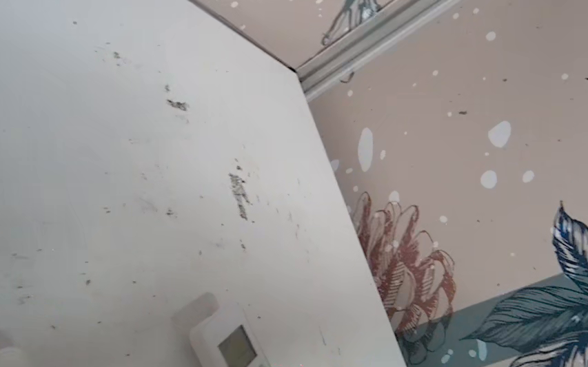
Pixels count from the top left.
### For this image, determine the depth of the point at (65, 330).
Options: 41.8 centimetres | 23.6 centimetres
23.6 centimetres

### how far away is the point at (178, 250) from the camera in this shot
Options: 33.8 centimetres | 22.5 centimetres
33.8 centimetres

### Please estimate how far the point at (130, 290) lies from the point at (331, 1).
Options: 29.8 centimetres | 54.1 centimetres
54.1 centimetres

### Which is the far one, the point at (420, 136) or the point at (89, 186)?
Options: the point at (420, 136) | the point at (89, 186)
the point at (420, 136)

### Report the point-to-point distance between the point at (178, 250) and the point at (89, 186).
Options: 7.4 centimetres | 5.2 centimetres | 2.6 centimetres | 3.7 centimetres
7.4 centimetres

